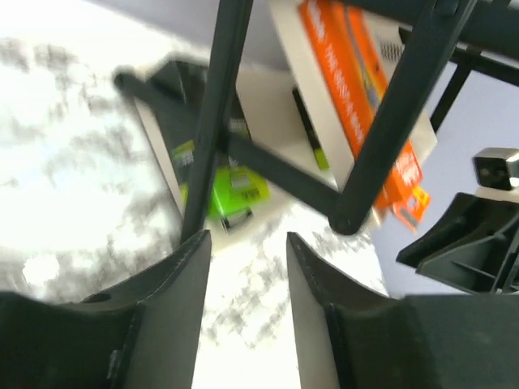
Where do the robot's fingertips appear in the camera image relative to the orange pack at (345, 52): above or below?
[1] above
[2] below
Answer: 2
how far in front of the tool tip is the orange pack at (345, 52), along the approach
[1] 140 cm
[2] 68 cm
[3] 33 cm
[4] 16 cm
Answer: 4
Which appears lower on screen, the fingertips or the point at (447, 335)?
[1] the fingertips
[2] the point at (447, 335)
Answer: 2
